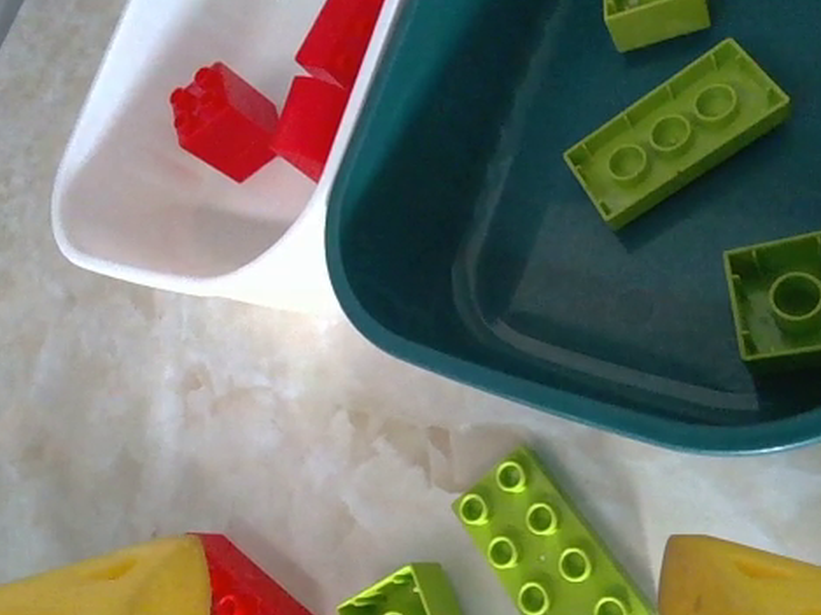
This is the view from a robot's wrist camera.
Which side should I shove the red lego near <226, 120> from, left or right, so it slides out of the frame across the closer side edge?
Right.

Which side of the frame, left or right, is free of the red lego near <226, 120>?
Right.

A laser rangefinder at the camera fires one pulse that strikes both the lime green plastic brick near <576, 600> and the red lego near <226, 120>. Does the reflection off the lime green plastic brick near <576, 600> come back earlier?
Yes.

